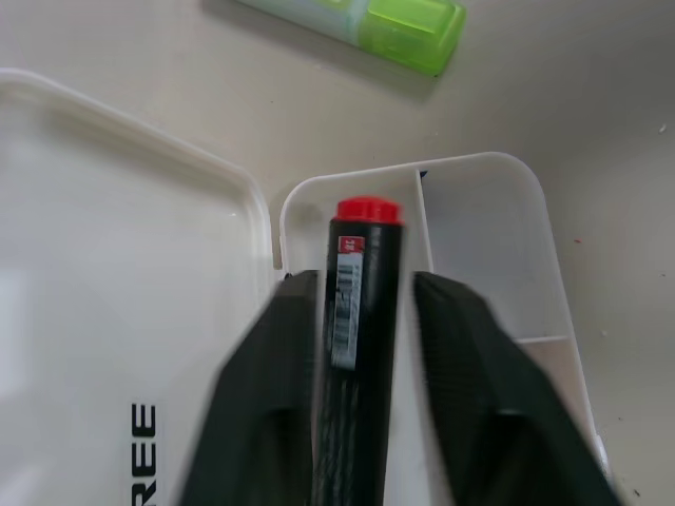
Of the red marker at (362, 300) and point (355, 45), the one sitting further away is point (355, 45).
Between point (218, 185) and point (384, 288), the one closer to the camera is point (384, 288).
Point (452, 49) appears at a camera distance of 186 millimeters.
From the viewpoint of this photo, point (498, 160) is 165 millimeters away.
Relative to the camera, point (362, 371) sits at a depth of 96 millimeters.
